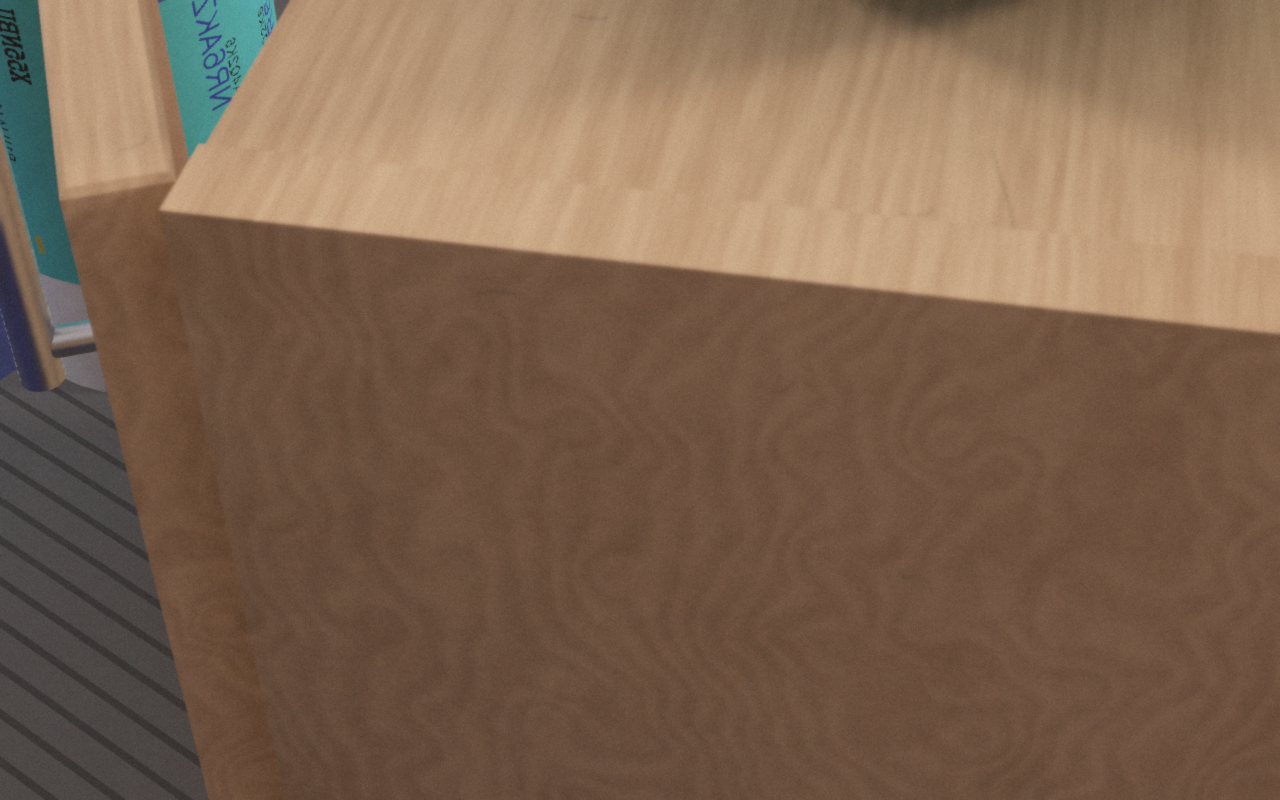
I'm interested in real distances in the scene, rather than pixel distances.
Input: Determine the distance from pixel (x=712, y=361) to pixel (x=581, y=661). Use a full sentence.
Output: Pixel (x=712, y=361) and pixel (x=581, y=661) are 6.0cm apart.
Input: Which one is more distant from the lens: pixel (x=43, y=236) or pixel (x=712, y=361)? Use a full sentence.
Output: From the camera's viewpoint, the farther of pixel (x=43, y=236) and pixel (x=712, y=361) is pixel (x=43, y=236).
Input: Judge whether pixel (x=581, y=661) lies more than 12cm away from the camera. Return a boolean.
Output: True
